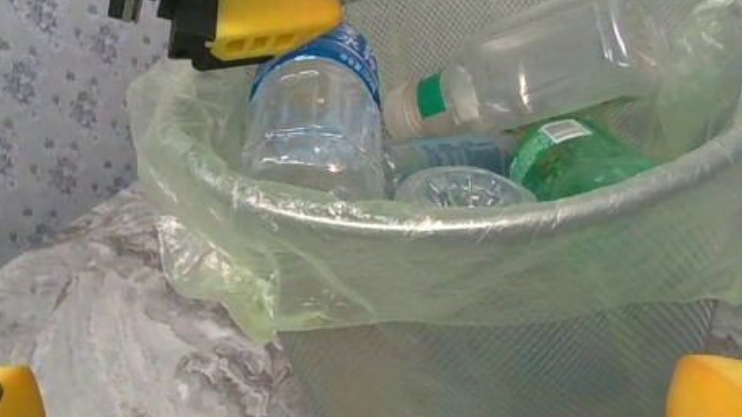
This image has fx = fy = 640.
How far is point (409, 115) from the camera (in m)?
0.397
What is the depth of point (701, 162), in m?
0.187
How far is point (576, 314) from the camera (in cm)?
20.5
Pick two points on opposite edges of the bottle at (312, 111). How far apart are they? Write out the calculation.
Actual size ~ 5.7 cm
Edge pixels: (249, 111), (379, 111)
Size in pixels = 379 - 249 = 130 px
